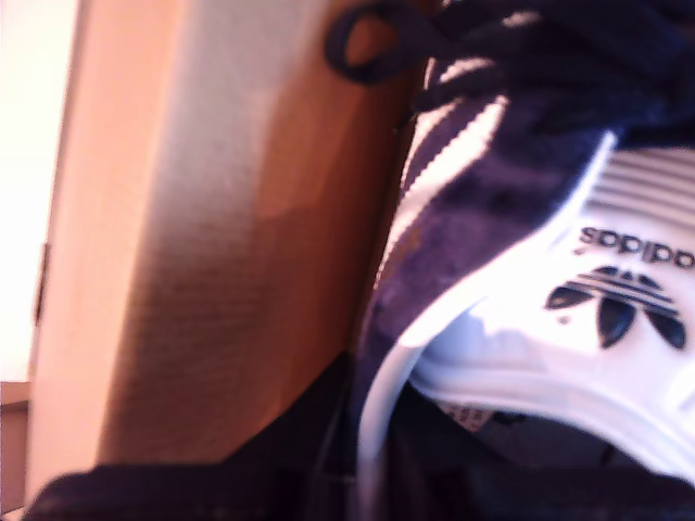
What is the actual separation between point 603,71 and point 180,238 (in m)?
0.081

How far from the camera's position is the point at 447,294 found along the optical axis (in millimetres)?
80

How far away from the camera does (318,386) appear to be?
10.8cm

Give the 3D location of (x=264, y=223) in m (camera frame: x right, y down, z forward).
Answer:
(-0.020, -0.009, 0.113)

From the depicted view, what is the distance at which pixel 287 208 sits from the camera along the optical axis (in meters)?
0.116

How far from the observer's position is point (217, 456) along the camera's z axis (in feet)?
0.431

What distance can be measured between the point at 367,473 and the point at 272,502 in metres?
0.041

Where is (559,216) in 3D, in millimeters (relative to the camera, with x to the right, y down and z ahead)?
(32, -7, 77)

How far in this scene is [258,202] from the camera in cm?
11.0

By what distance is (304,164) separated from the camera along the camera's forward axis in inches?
4.60

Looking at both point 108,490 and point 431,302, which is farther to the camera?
point 431,302

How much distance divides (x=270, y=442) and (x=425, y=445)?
2.6 cm

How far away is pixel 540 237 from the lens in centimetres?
7.7

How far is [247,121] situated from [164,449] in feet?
0.253

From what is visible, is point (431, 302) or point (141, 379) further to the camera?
point (141, 379)

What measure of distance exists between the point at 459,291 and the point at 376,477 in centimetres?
3.9

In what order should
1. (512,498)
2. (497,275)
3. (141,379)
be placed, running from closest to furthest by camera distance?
1. (512,498)
2. (497,275)
3. (141,379)

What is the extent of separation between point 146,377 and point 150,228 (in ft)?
0.106

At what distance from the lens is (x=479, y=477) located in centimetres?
5.6

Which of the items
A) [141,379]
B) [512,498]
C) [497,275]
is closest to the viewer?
[512,498]

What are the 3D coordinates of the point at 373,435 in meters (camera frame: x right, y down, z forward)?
(0.004, 0.033, 0.092)

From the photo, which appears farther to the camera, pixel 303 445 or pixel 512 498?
pixel 303 445

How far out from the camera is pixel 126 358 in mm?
99
